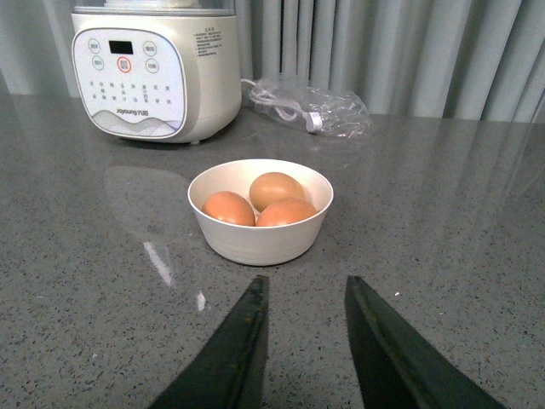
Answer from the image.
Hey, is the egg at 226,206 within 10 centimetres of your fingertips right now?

no

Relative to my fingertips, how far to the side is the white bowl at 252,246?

2.4 centimetres to the left

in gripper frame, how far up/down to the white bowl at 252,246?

7.8 centimetres down

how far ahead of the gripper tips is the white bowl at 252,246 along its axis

12.4 centimetres

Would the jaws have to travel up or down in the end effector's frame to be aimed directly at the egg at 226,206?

down

